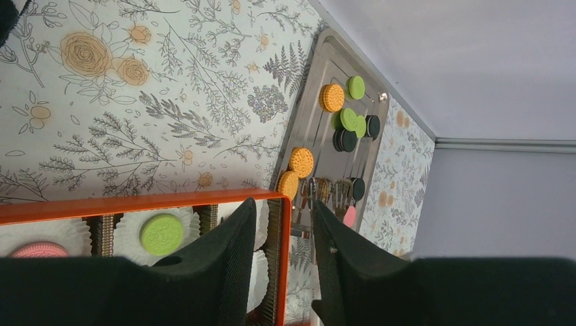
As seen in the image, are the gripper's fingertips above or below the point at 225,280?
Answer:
above
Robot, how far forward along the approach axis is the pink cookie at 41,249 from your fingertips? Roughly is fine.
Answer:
2 centimetres
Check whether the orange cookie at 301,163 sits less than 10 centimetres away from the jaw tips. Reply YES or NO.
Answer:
NO
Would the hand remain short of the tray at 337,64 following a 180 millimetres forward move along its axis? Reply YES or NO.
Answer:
YES
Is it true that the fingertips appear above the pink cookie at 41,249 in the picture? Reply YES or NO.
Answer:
YES
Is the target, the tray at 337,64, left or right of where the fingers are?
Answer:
right
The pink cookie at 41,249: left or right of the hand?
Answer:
left
